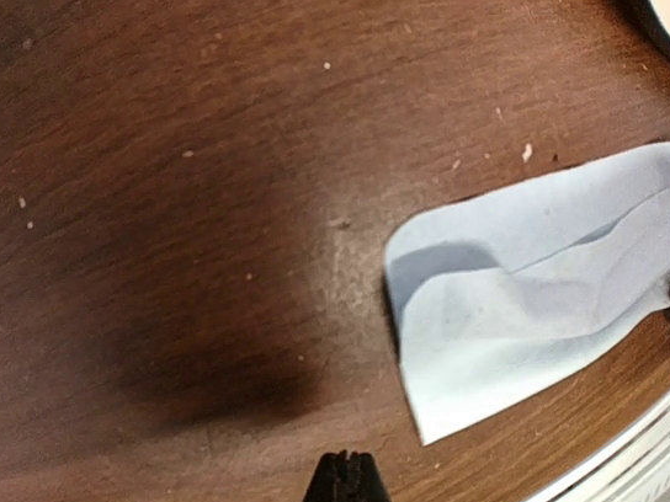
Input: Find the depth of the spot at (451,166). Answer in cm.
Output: 10.2 cm, roughly.
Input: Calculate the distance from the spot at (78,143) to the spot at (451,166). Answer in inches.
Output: I'd say 3.6 in.
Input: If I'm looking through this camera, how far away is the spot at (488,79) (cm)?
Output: Looks like 9.7 cm.
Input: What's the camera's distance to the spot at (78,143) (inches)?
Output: Its depth is about 3.1 in.
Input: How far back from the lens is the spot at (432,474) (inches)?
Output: That's 5.2 in.
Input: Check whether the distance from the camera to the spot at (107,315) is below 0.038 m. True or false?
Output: False.
